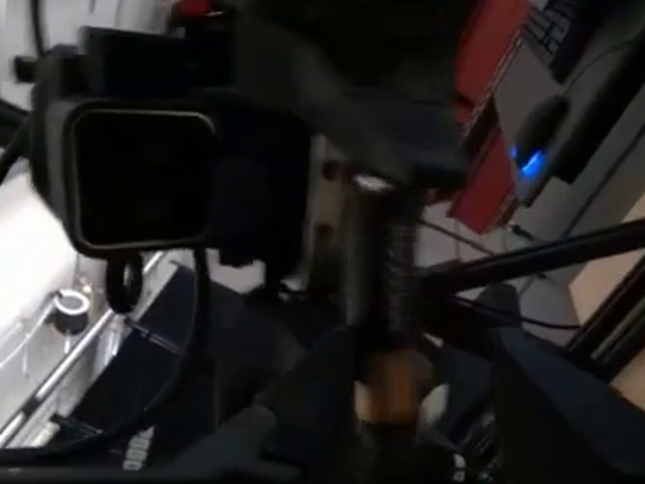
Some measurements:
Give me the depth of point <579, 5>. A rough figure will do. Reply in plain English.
Depth: 79 cm.

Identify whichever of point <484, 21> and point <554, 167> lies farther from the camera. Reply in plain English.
Looks like point <484, 21>.

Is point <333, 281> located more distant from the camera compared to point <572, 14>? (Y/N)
N.

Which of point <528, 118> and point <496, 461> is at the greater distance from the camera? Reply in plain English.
That would be point <528, 118>.

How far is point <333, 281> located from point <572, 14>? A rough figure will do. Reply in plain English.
Best guess: 82 cm.

